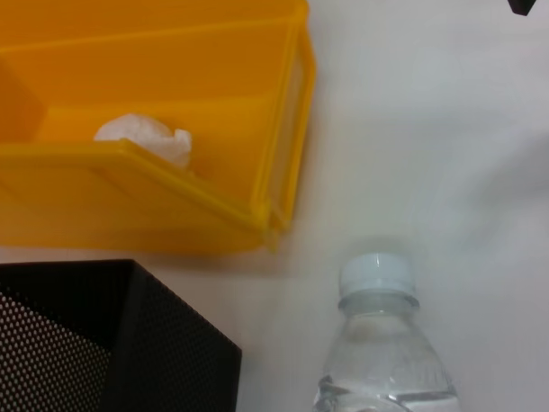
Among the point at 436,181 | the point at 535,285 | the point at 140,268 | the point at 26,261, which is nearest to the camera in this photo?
the point at 140,268

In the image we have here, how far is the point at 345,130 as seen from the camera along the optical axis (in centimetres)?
32.1

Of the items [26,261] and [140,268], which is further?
[26,261]

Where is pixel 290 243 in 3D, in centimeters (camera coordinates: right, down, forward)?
(0.9, 2.0, 29.5)

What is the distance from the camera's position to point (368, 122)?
12.59 inches

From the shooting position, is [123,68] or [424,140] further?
[123,68]

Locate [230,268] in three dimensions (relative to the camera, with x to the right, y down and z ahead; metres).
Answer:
(-0.024, 0.034, 0.298)

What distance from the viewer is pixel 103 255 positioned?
1.061ft

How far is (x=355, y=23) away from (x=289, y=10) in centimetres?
8.3

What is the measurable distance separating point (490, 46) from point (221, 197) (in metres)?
0.199

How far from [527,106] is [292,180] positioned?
0.133 metres

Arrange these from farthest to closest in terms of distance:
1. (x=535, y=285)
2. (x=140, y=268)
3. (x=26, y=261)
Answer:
(x=26, y=261) > (x=535, y=285) > (x=140, y=268)

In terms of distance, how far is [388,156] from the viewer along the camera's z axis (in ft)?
1.001

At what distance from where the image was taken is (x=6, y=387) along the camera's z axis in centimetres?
21.0

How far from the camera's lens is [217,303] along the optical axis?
289 millimetres

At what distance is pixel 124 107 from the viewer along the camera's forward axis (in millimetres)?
379

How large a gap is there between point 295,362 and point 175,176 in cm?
11.3

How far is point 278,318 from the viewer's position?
0.276 meters

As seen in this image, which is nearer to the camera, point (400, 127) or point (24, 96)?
point (400, 127)

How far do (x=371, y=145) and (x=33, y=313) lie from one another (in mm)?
192

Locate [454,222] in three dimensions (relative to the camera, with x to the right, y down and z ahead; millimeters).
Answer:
(90, 8, 275)

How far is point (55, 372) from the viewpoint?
9.19 inches

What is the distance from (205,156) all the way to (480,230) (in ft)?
0.539
